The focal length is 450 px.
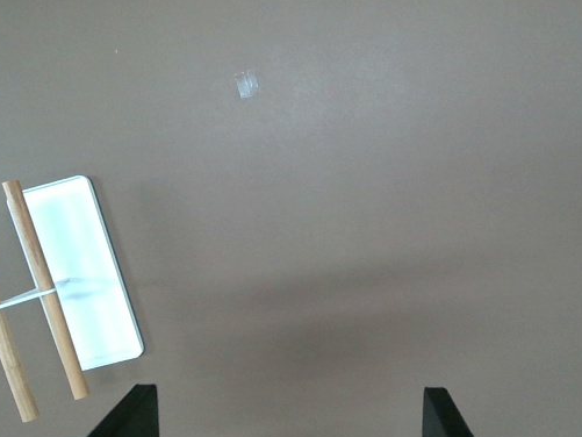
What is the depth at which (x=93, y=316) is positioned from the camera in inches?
23.47

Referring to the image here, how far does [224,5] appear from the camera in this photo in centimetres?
54.6

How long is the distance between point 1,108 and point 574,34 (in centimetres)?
70.5

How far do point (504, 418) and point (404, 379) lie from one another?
0.144 m

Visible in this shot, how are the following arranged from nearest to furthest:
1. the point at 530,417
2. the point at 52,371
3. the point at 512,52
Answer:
1. the point at 512,52
2. the point at 530,417
3. the point at 52,371

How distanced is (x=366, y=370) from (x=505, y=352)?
0.182 meters

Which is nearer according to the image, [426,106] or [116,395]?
[426,106]

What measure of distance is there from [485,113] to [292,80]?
23.8 centimetres

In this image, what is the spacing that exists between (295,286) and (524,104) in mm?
360

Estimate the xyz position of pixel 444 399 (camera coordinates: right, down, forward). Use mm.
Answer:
(48, 56, 135)

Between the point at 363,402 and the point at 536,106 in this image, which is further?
the point at 363,402

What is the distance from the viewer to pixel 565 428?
22.20 inches

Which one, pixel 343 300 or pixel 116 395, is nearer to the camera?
pixel 343 300

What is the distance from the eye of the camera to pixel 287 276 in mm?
573

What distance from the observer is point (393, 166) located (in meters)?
0.549

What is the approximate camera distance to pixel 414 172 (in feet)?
1.796

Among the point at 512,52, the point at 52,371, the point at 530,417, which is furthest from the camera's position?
the point at 52,371

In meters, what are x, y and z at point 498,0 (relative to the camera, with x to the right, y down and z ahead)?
(0.247, -0.259, 0.520)

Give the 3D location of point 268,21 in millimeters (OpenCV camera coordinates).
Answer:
(-26, -236, 544)

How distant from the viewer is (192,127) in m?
0.564

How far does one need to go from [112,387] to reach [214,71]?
431 mm

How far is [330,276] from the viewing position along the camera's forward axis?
56.9 centimetres

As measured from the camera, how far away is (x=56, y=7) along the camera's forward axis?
1.847 ft
